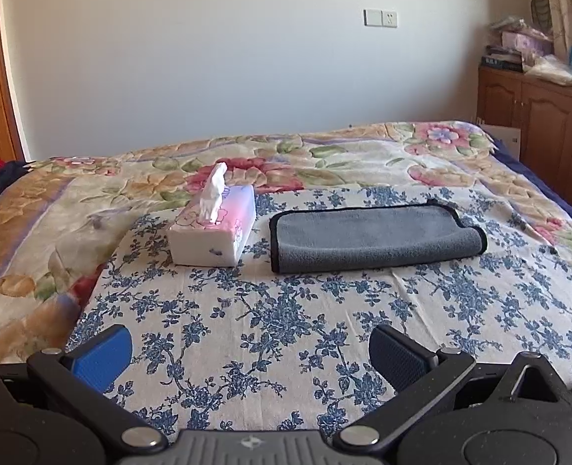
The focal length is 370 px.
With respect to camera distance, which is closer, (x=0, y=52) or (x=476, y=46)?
(x=0, y=52)

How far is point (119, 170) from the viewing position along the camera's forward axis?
87.8 centimetres

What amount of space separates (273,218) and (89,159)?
0.709 meters

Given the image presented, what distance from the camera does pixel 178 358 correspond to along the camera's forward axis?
31.9 cm

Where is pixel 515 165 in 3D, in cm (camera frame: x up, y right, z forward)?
(18.6, 63.3, 86.2)

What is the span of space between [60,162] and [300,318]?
87.7cm

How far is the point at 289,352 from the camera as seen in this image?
32.6 cm

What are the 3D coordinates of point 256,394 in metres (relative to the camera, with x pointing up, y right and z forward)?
(-0.133, -0.022, 0.282)

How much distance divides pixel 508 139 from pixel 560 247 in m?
1.197

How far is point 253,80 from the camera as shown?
1608 millimetres

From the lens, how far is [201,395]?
28.1 cm

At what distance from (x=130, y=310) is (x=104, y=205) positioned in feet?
1.317

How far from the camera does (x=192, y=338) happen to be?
345 millimetres

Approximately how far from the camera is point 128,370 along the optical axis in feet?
0.992

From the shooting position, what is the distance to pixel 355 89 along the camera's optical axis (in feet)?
5.484

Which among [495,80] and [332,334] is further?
[495,80]

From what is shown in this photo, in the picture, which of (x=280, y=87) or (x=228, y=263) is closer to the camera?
(x=228, y=263)

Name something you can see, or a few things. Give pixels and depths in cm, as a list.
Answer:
- folded grey towel (373,238): 49.4 cm
- tissue box (212,231): 43.8 cm
